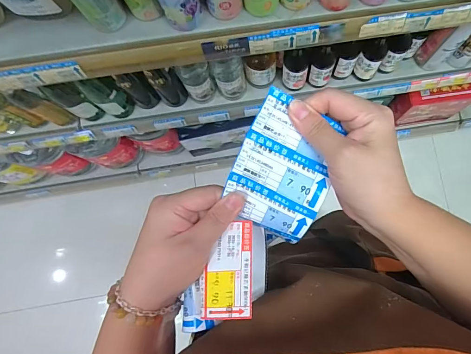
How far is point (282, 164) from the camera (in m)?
0.275
